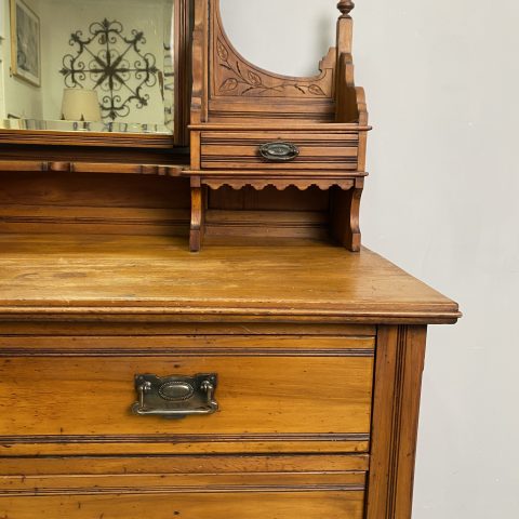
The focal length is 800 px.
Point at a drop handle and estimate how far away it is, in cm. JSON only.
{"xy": [175, 396], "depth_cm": 96.4}
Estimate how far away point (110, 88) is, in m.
1.27
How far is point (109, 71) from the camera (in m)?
1.26
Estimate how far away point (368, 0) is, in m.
1.38
